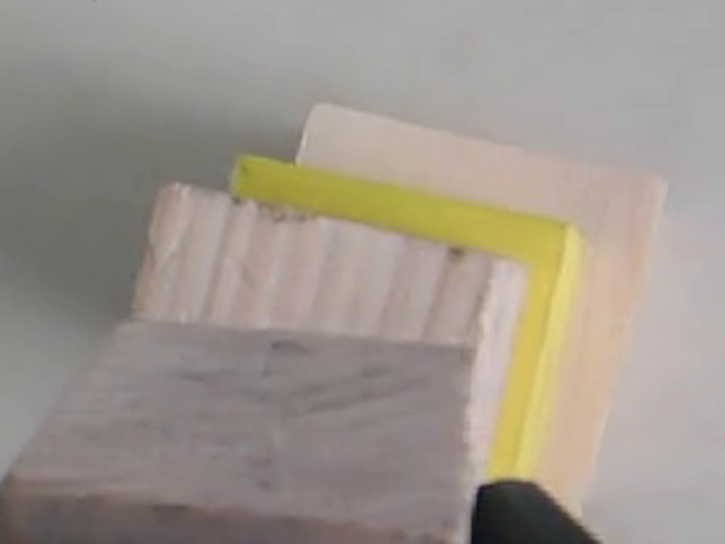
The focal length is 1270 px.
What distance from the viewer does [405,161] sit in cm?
28.4

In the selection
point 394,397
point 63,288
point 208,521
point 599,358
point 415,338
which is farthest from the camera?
point 63,288

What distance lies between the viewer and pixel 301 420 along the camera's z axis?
0.114 metres

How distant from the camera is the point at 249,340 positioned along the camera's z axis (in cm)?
13.2

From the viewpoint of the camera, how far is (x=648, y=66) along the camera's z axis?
13.83 inches

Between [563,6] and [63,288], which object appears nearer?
[563,6]

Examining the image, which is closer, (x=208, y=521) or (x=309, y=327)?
(x=208, y=521)

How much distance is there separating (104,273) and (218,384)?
0.271 m

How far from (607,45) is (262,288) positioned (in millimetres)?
208

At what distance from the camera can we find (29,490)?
100 mm

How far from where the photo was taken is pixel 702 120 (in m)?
0.348

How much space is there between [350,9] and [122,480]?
11.18 inches

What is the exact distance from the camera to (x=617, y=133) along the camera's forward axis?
35.3cm

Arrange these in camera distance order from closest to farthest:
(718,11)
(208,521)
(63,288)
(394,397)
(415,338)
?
(208,521) → (394,397) → (415,338) → (718,11) → (63,288)

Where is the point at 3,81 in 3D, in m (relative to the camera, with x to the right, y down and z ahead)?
(-0.113, -0.060, 0.393)

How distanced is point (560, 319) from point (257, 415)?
12.3cm

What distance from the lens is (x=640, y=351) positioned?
351mm

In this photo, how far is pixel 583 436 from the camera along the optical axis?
27.3 cm

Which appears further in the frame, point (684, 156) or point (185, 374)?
point (684, 156)

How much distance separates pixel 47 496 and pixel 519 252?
129mm

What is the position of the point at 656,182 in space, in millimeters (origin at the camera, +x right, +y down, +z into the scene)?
(61, -19, 274)

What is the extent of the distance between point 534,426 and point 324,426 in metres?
0.120

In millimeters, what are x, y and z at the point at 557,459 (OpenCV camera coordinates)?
(40, 39, 273)
